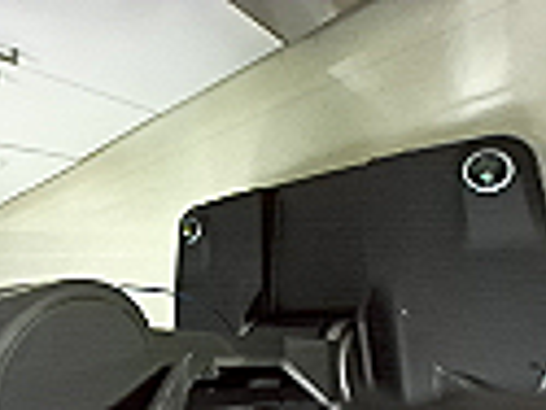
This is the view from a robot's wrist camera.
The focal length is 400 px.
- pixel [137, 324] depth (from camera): 285 millimeters.
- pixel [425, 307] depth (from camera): 524 millimeters.
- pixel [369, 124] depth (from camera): 903 millimeters.
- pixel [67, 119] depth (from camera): 1165 millimeters.
